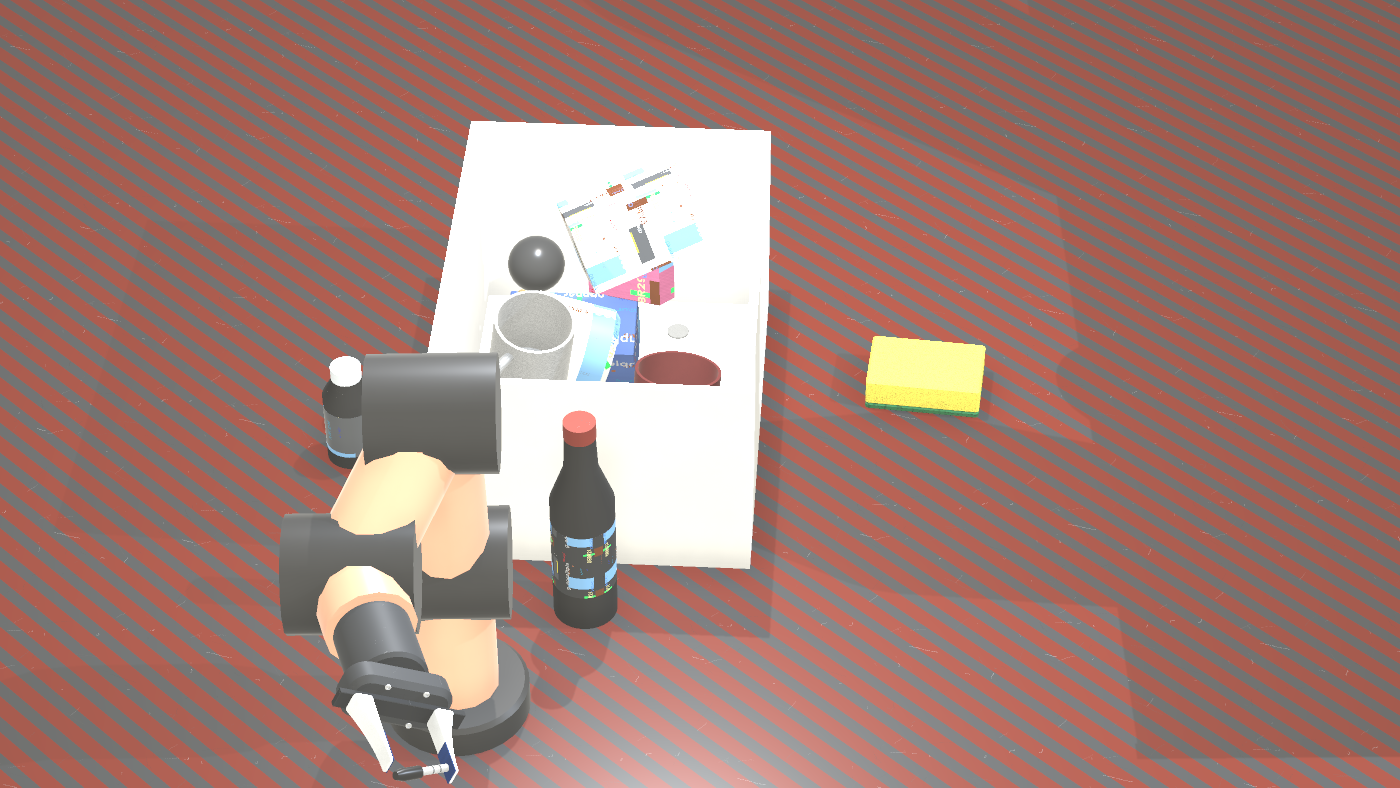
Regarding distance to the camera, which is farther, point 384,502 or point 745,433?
point 745,433

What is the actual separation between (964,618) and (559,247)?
1.863 feet

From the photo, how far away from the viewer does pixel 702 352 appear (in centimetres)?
337.3

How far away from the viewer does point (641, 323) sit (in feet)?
11.181

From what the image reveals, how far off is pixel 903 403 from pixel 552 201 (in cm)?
41.2

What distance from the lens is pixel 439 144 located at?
3647 millimetres

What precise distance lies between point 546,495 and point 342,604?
48.9cm

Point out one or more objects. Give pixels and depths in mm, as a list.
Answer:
- sponge (925,376): 3295 mm
- plug (418,772): 2517 mm

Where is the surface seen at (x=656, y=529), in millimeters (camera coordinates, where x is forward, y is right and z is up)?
(3111, -41, -127)

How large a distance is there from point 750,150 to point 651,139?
0.326 feet

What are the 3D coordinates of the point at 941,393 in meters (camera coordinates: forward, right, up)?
(3.285, 0.240, 0.001)

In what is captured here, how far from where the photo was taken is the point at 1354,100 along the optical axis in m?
3.704

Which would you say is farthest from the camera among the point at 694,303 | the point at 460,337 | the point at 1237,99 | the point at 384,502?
the point at 1237,99

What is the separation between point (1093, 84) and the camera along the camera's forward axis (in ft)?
12.233

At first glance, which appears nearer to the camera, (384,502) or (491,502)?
(384,502)

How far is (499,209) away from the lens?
3369 millimetres

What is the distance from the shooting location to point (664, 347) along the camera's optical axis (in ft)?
11.086

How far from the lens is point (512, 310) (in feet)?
10.250
